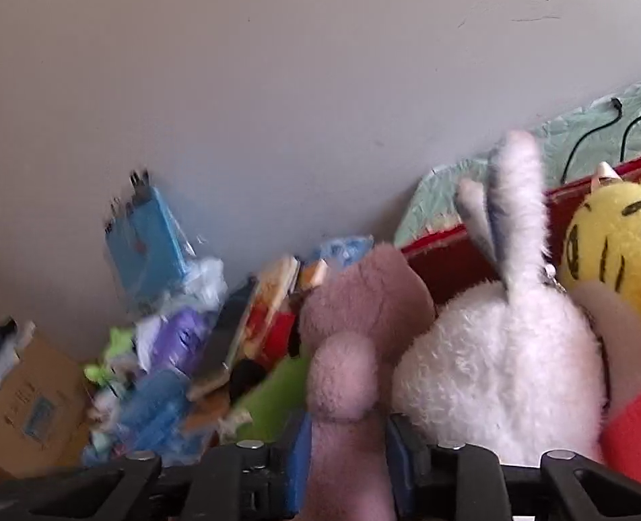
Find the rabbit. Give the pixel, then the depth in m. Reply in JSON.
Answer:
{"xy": [503, 374], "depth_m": 0.134}

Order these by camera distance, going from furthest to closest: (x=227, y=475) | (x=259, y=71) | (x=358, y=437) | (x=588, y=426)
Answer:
(x=259, y=71) > (x=358, y=437) > (x=588, y=426) > (x=227, y=475)

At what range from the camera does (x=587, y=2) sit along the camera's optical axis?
0.473 m

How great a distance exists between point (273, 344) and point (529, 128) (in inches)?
18.65

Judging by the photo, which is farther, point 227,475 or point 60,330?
point 60,330

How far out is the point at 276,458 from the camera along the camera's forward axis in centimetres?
10.2

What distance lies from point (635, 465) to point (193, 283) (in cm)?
84.2

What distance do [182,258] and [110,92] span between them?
334 mm

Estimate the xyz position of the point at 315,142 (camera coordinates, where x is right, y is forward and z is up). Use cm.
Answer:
(-0.9, 74.9, 17.9)

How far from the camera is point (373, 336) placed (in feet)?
0.671

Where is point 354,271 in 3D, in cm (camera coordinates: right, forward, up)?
(1.5, 22.6, -0.5)

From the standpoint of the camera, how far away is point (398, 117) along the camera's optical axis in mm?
671

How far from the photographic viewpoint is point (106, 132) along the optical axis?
0.884 metres

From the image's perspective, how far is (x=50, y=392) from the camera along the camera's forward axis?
110.7cm

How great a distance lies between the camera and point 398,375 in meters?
0.163

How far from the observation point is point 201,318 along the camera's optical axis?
886 millimetres

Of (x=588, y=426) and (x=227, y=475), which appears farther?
(x=588, y=426)

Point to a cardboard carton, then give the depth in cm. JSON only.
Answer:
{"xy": [25, 394], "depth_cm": 105.8}

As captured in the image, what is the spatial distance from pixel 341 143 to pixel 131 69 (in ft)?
1.266
